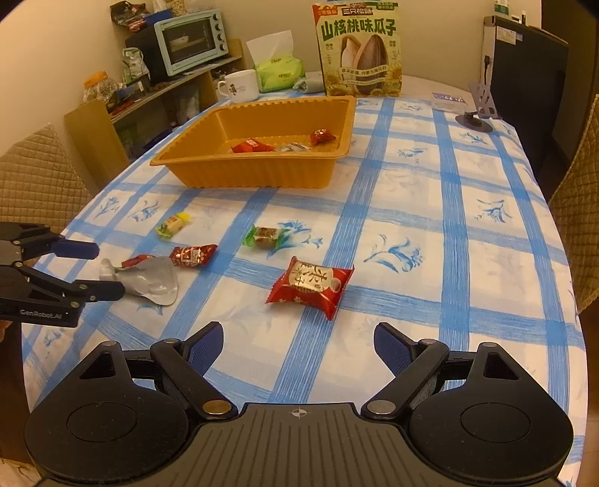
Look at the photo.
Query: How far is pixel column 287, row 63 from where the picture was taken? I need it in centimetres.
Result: 66.3 centimetres
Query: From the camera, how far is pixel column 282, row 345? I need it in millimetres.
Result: 221 millimetres
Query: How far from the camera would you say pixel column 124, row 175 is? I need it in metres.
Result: 0.489 metres
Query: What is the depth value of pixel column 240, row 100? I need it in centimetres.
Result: 64.3 centimetres
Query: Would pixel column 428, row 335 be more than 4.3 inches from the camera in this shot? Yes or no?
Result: Yes
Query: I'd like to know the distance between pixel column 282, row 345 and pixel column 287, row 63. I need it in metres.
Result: 0.771 metres
